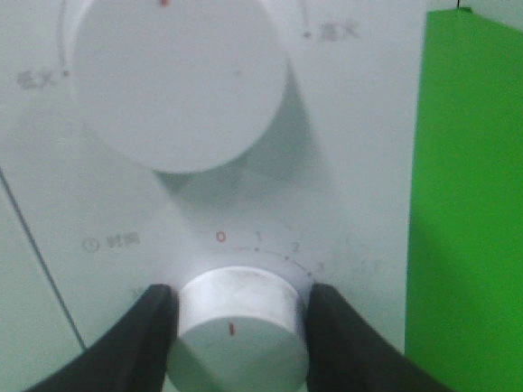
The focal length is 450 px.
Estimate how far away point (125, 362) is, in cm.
7.7
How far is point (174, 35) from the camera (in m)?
0.072
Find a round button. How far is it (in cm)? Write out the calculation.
Position in the image: (179, 81)
Edge pixels: (72, 86), (284, 86)
Size in pixels = 284 − 72 = 212 px
Physical size ≈ 3.6 cm
Depth = focal length × physical size ÷ size in pixels = 450 × 3.6 ÷ 212 = 7.6 cm
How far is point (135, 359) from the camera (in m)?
0.082
